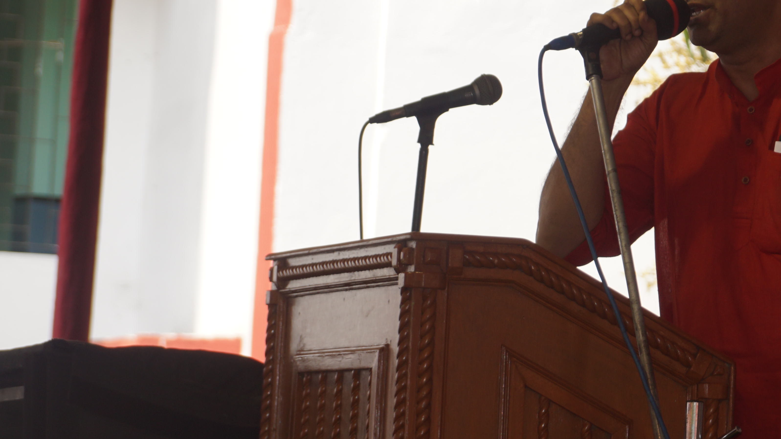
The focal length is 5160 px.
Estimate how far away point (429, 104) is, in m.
7.626
